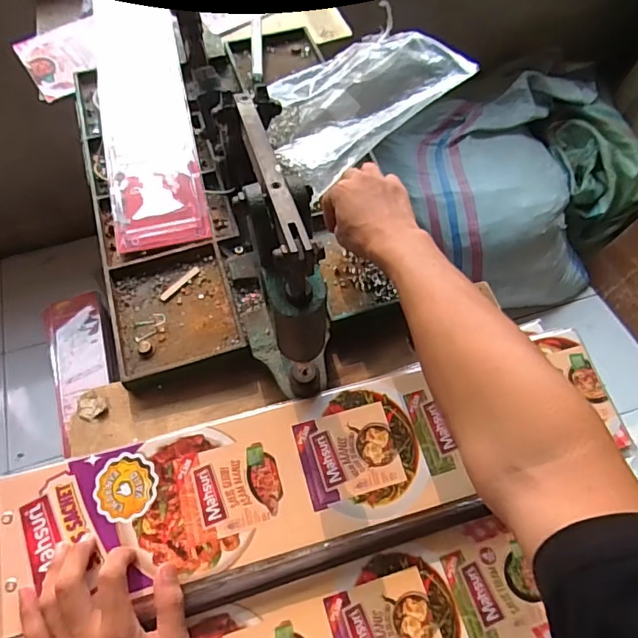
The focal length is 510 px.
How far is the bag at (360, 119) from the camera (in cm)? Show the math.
Endpoints: (282, 169), (440, 42)
Actual span ~ 26.9 cm
Apparent span = sqrt((440 - 282)**2 + (169 - 42)**2) = 203 px
Distance from the camera = focal length * actual span / apparent span = 510 * 26.9 / 203 = 67.6 cm
